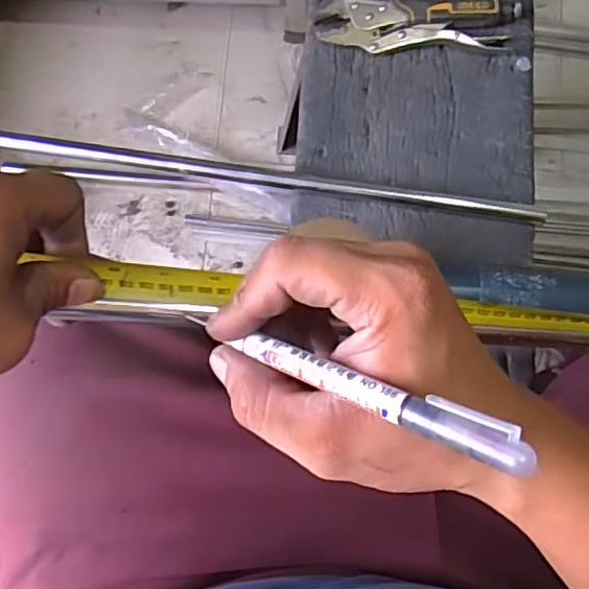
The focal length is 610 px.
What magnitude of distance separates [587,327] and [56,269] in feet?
0.978

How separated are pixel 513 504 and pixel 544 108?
3.360 feet

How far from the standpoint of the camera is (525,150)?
614 mm

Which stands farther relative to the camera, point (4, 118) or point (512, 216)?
point (4, 118)

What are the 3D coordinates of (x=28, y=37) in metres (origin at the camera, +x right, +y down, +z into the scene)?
(-0.469, -0.455, 1.074)

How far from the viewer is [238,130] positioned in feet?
3.432

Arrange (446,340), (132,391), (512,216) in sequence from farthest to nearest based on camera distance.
(512,216)
(132,391)
(446,340)

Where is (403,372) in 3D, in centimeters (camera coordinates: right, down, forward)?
(4.0, 2.8, 22.1)

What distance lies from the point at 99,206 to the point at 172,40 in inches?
12.74

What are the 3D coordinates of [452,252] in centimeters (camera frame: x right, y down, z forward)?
(16.0, -4.3, 60.5)

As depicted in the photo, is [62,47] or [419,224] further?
[62,47]

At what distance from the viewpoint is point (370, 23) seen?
0.623 m

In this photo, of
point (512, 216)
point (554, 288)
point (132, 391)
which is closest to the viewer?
point (132, 391)

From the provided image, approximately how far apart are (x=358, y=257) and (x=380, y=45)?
47.7 cm

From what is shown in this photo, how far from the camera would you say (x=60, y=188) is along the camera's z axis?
27.4cm

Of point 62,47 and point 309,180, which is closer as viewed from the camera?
point 309,180

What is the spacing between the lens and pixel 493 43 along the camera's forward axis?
0.621 m

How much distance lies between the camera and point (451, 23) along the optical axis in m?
0.621

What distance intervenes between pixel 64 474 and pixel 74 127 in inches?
29.87

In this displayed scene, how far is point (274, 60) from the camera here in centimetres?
105.1

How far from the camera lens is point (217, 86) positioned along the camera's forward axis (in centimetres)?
105.5

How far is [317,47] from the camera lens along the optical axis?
0.635 meters

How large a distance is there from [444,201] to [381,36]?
7.42 inches
